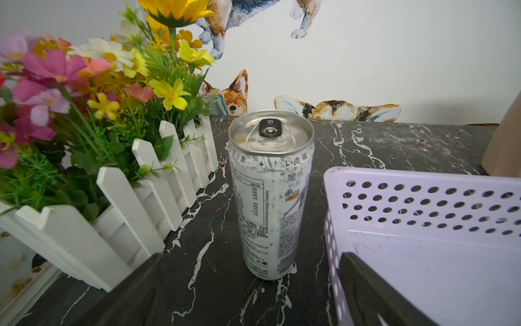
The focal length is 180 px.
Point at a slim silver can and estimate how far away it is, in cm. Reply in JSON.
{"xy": [272, 145], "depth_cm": 10.6}
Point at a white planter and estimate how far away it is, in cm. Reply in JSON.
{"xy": [98, 251], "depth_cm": 13.8}
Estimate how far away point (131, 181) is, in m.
0.17
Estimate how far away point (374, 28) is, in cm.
35.5
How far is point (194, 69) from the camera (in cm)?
17.6
